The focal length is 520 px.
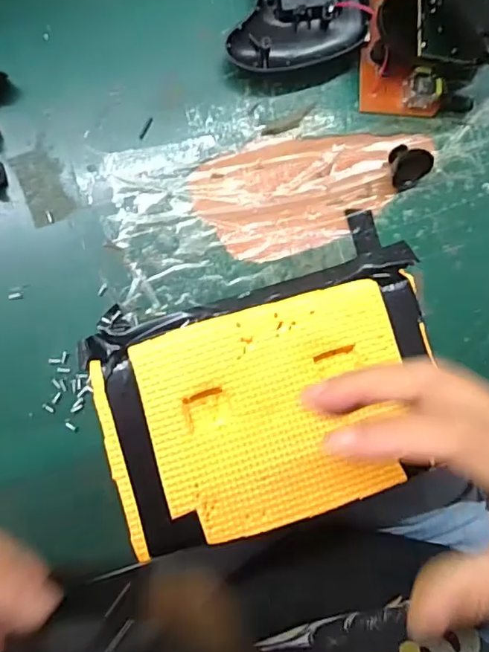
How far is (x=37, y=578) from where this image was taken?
178 millimetres

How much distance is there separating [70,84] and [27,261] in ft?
0.360

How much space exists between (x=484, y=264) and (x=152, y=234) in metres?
0.208

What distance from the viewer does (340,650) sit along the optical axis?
248 mm

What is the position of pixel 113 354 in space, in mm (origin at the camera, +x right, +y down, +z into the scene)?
(-73, 16, 292)

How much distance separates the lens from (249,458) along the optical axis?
0.959ft

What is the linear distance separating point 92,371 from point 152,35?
207 millimetres

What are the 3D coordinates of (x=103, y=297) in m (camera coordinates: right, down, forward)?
(-0.082, -0.017, 0.304)

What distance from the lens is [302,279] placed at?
0.315m

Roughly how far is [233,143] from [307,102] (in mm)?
54

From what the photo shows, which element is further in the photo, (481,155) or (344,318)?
(481,155)

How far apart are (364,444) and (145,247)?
186 millimetres

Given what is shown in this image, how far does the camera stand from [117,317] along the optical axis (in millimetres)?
304

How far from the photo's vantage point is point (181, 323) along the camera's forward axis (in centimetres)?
30.7

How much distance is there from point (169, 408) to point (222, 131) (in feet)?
0.555

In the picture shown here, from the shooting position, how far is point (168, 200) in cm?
31.0

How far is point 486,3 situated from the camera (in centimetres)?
28.6

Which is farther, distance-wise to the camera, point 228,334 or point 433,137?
point 433,137

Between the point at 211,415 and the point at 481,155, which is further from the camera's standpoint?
the point at 481,155

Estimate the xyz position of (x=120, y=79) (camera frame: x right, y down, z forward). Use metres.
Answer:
(-0.075, -0.149, 0.314)

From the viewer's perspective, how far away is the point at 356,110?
328 mm
